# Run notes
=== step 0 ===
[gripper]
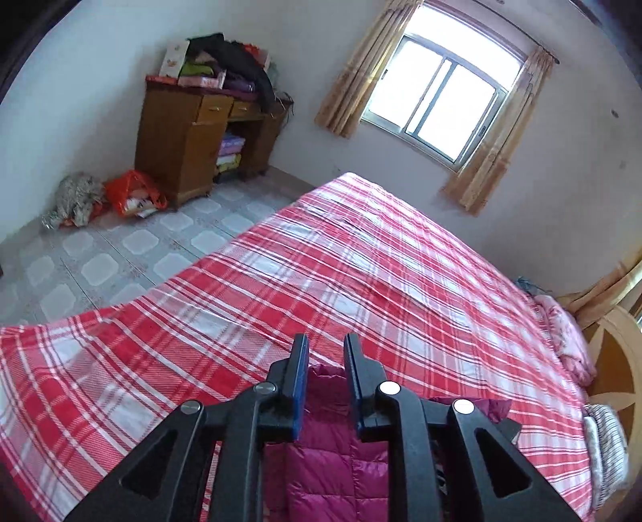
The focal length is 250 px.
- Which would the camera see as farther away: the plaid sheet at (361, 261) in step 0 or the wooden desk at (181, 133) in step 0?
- The wooden desk.
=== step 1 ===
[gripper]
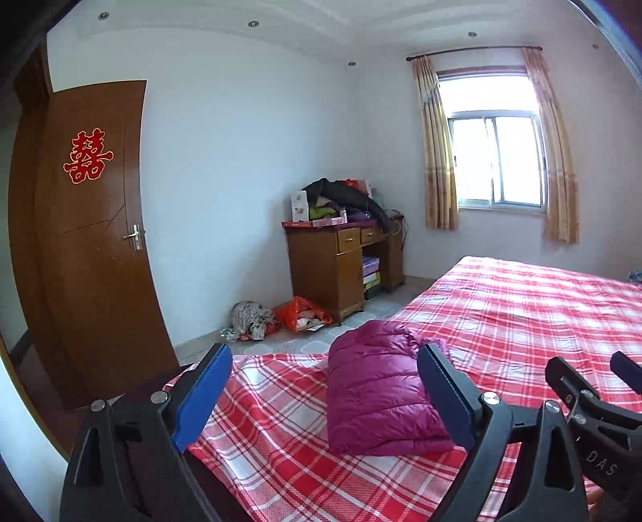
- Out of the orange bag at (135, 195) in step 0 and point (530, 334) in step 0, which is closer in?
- Point (530, 334) in step 0.
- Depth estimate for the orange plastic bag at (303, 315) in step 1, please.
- 196.5 centimeters.
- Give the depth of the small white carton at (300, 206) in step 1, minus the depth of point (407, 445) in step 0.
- 201.6 centimeters.
